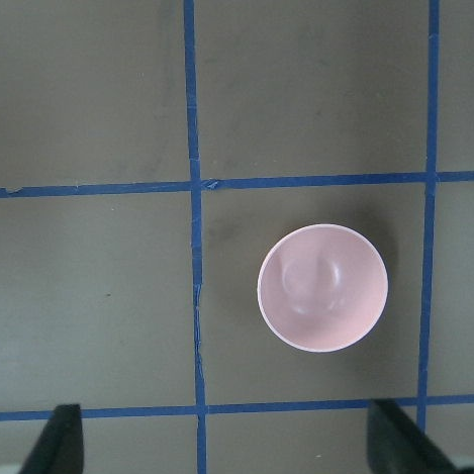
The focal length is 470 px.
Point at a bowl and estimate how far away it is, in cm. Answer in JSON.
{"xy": [321, 287], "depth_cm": 47.5}
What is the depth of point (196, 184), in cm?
46.3
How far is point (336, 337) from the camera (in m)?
0.444
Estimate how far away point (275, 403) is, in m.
0.497
